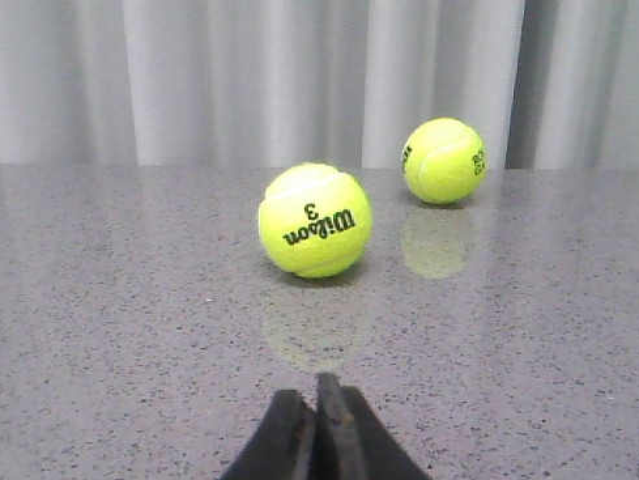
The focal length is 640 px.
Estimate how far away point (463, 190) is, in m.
0.488
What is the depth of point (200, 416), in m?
0.256
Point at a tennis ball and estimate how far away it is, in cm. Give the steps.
Location: (312, 220)
Edge pixels: (314, 162), (314, 277)
Span in pixels = 277 - 162 = 115 px
Real span ≈ 6.5 cm
Distance = focal length × real span / span in pixels = 640 × 6.5 / 115 = 36.2 cm
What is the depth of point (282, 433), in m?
0.098
